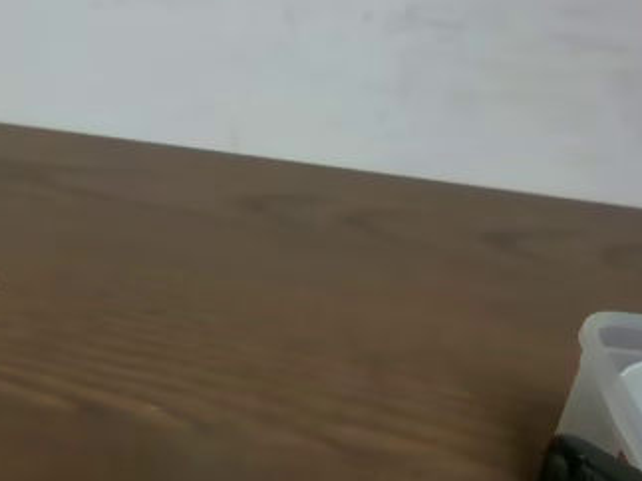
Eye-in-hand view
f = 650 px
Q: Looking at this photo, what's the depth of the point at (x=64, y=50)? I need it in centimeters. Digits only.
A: 56
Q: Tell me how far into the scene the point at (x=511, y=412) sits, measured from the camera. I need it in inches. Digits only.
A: 15
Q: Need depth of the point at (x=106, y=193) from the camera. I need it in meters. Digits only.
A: 0.51
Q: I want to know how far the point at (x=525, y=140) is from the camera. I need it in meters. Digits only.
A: 0.60
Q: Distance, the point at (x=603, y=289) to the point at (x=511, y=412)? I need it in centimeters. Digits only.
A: 17
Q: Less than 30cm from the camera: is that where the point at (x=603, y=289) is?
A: Nope.
